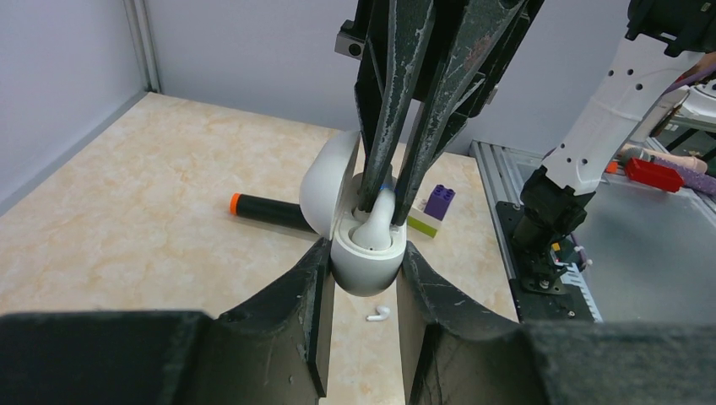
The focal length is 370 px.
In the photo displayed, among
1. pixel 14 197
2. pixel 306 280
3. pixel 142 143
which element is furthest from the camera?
pixel 142 143

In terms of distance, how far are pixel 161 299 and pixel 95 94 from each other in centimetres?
45.2

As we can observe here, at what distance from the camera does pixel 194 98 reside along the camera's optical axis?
82.3 cm

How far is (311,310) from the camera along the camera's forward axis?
0.09 metres

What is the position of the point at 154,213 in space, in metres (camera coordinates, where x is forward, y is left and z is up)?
(0.523, 0.303, -0.016)

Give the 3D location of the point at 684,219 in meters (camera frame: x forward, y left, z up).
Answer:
(0.762, -0.677, -0.037)

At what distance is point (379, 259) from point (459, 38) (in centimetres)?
7.4

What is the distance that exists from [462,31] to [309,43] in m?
0.68

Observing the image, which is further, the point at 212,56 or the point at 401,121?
the point at 212,56

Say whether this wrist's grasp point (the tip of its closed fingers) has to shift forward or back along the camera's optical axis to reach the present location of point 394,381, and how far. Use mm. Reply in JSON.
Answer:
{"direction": "forward", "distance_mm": 261}

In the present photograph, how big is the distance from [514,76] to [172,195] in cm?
67.9

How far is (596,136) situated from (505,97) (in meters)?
0.36

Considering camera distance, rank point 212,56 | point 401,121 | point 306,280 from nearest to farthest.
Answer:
point 306,280 < point 401,121 < point 212,56

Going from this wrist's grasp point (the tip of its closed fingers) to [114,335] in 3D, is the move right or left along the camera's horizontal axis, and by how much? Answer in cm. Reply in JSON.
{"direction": "left", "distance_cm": 2.3}

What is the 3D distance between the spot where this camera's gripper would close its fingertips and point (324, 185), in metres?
0.04

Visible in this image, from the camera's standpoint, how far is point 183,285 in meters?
0.45

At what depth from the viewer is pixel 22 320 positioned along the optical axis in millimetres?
35

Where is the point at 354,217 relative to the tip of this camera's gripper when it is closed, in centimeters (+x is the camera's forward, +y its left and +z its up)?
(-2.5, 0.3, 1.4)

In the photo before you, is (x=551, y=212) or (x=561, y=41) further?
(x=561, y=41)

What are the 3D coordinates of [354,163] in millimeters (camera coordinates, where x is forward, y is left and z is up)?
(139, 4, 15)

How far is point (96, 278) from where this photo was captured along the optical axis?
1.423 feet

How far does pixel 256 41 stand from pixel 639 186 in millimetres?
903

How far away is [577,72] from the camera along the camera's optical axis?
0.73 m

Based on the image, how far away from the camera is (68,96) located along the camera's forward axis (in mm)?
590

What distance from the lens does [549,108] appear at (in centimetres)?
78.4

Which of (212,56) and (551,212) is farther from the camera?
(212,56)

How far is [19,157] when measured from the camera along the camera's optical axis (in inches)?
20.54
